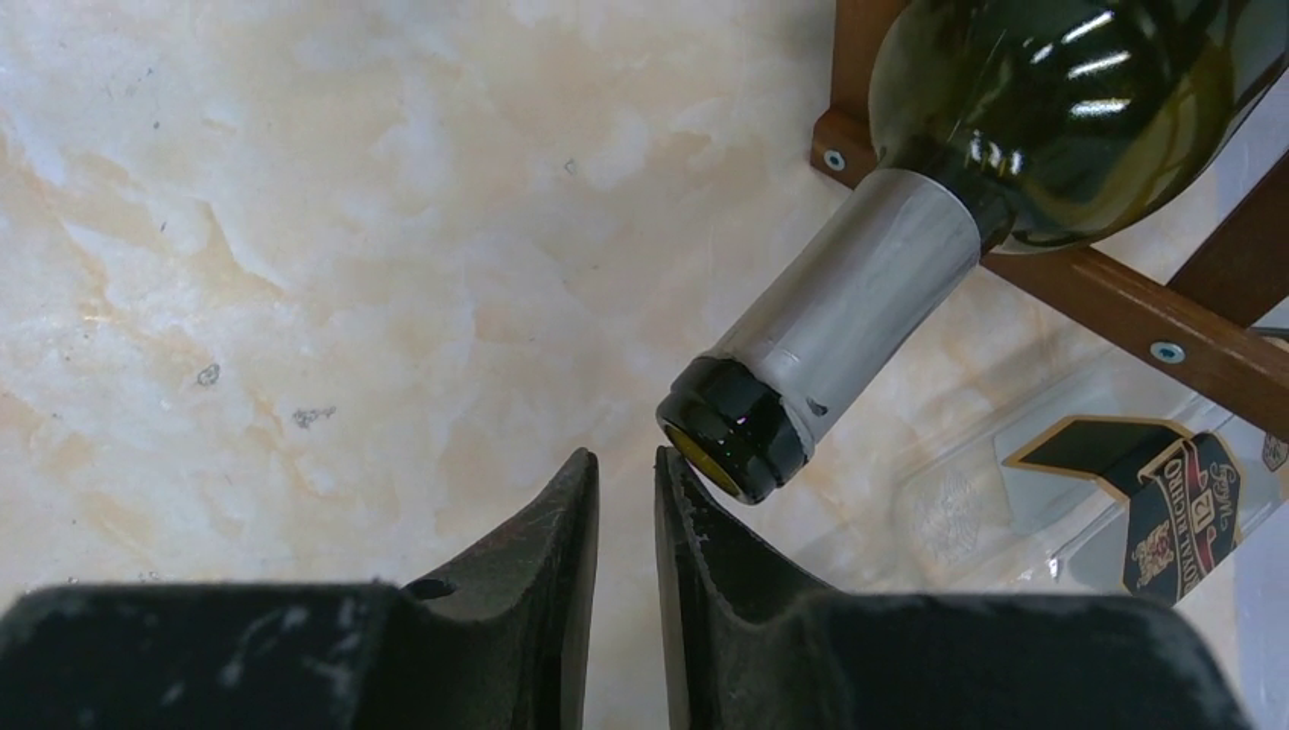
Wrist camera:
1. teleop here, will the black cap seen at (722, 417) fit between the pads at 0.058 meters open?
yes
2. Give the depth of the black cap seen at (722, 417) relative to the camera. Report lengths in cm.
11.7 centimeters
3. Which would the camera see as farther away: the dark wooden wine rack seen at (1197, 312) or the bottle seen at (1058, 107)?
the dark wooden wine rack
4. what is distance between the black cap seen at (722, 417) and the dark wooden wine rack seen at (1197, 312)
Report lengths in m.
0.132 meters
